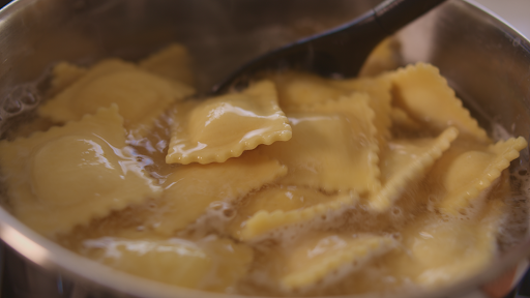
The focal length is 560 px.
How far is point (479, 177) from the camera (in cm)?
23.6
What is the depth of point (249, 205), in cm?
23.0
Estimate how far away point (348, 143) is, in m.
0.249
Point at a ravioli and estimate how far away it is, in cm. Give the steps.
Position in the image: (176, 259)
Edges: (83, 250), (248, 265)
Apparent size = √((248 − 83)² + (265 − 250)²) = 166 px
Real size ≈ 5.8 cm
Depth = focal length × real size / apparent size = 560 × 5.8 / 166 = 19.6 cm
